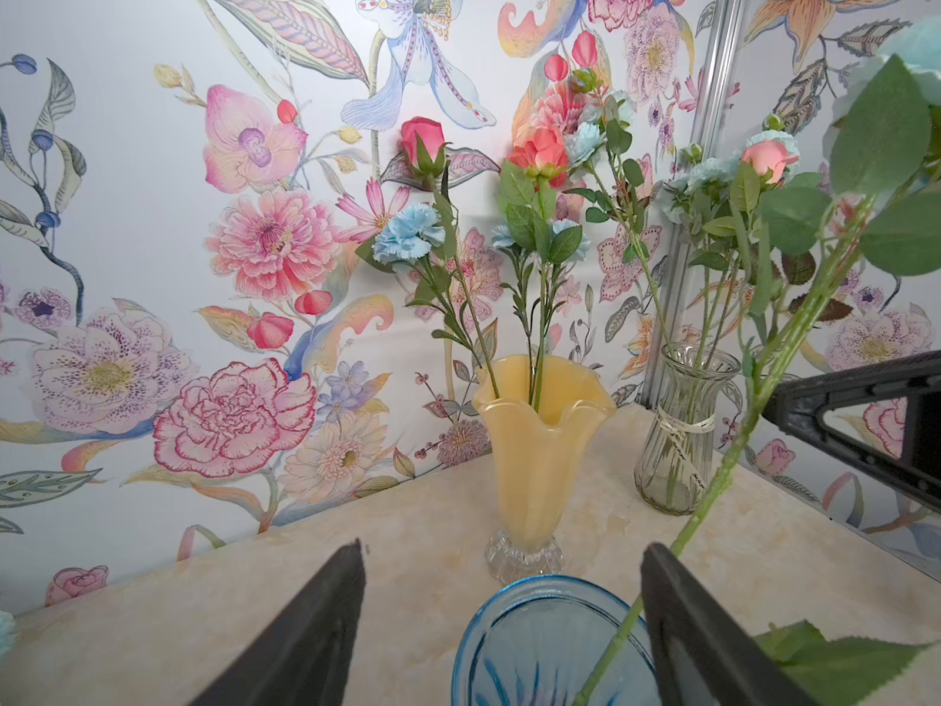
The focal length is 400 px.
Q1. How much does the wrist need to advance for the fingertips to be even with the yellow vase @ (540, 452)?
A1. Approximately 21.8cm

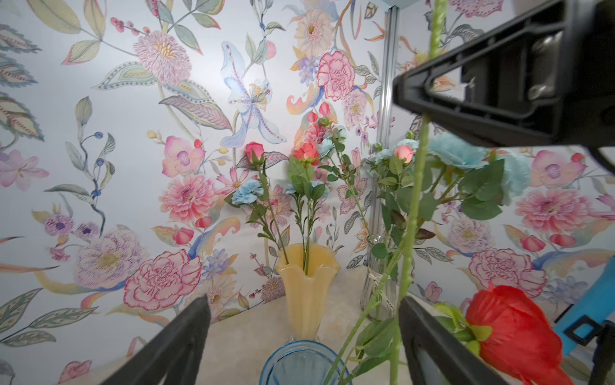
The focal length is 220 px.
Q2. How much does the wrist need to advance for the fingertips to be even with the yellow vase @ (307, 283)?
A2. Approximately 23.3cm

